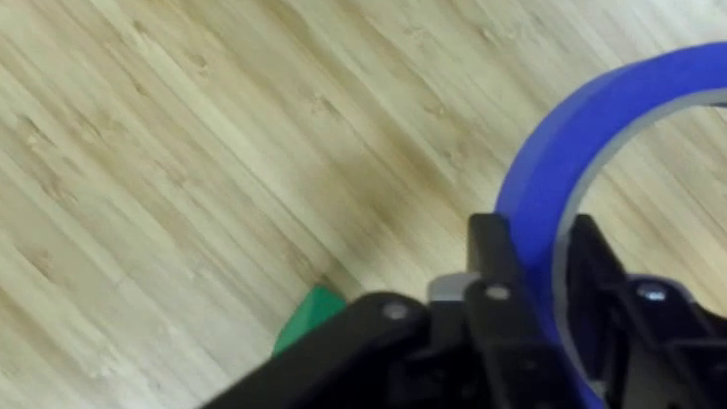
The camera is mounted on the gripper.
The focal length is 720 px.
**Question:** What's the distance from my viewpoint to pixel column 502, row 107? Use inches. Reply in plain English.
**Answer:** It's about 10.6 inches away.

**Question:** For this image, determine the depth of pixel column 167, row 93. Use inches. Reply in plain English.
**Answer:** Looks like 10.7 inches.

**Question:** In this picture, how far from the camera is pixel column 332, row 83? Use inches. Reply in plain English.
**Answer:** Depth: 10.6 inches.

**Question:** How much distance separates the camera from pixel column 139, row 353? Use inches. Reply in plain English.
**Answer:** Looks like 11.4 inches.

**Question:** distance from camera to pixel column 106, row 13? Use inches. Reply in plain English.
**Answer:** About 10.5 inches from the camera.

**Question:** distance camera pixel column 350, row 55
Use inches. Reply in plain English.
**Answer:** Around 10.5 inches.

